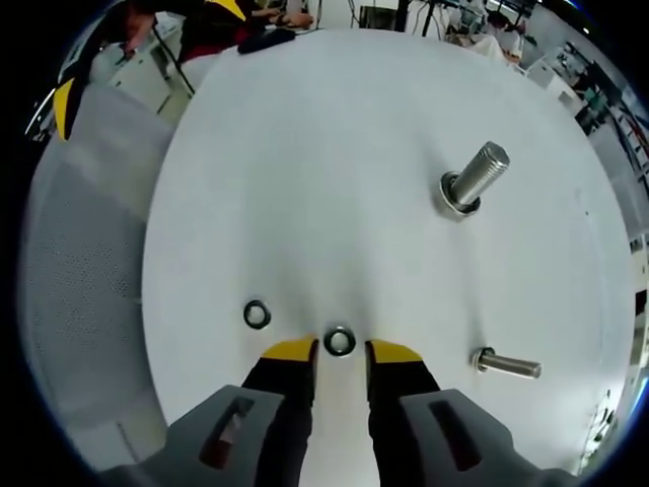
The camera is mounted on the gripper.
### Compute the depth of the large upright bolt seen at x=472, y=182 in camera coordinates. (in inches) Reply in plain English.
I'd estimate 4.2 inches.

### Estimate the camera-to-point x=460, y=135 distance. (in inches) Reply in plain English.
I'd estimate 6.7 inches.

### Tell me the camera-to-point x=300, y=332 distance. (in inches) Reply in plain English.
Looks like 4.8 inches.

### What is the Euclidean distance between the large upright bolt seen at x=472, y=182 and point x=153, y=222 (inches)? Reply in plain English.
10.0 inches

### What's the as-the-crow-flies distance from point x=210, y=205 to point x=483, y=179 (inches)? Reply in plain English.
Best guess: 7.6 inches.

